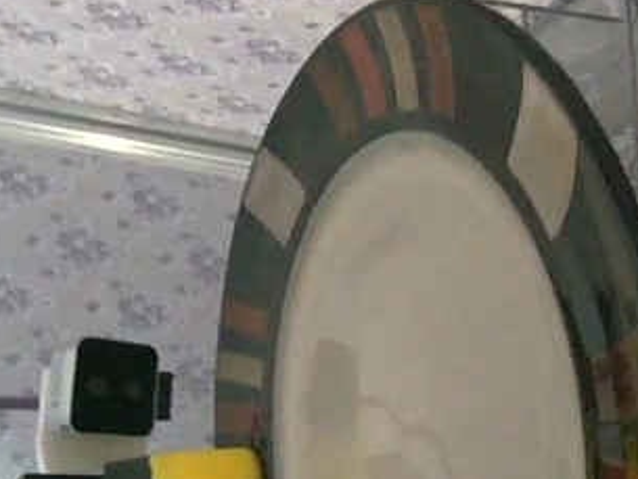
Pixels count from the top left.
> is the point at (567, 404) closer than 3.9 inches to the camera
no
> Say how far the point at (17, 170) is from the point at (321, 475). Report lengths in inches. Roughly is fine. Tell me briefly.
Straight line: 26 inches.
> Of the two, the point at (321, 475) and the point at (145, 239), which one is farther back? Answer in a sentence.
That's the point at (145, 239).
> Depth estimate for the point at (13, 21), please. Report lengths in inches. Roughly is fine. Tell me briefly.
27 inches, roughly.
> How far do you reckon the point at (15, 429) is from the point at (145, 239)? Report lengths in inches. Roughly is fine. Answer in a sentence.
The distance is about 9 inches.
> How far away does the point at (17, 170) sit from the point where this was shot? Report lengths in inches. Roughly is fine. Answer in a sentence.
It's 32 inches away.
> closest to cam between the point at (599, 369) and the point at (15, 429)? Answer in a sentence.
The point at (599, 369) is the nearer one.
